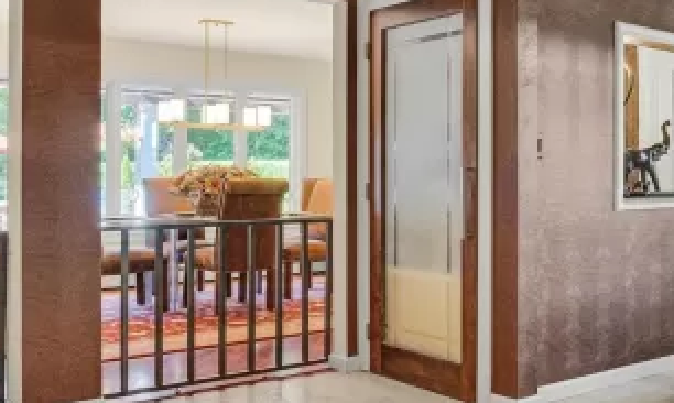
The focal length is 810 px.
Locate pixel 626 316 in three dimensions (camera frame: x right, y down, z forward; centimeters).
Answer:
(162, 64, 435)

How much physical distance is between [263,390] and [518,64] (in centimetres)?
210

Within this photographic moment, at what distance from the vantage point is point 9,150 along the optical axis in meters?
3.80

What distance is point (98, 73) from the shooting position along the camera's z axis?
3.92m

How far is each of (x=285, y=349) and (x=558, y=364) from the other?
1874mm

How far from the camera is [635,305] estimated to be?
173 inches

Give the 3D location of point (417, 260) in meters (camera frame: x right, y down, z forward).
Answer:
(0.45, 0.32, 4.34)

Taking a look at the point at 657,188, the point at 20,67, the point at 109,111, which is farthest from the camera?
the point at 109,111

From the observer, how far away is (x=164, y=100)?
29.7 feet

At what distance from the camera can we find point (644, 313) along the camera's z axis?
4.45 m

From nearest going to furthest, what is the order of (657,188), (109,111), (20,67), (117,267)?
(20,67)
(657,188)
(117,267)
(109,111)

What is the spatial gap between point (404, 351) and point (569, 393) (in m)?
0.91

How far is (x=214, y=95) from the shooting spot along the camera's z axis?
9.31m

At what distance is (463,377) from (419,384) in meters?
0.36

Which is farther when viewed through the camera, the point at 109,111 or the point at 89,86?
the point at 109,111

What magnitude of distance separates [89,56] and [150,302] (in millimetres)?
3507

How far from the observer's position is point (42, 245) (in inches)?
148

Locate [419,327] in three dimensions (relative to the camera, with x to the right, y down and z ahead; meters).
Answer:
(0.46, 0.67, 4.35)

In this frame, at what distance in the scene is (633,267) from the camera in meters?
4.38

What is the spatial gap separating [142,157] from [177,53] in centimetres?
117

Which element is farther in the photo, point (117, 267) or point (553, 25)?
point (117, 267)

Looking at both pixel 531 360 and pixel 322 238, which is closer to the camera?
pixel 531 360

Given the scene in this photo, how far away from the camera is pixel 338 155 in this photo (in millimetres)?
4703
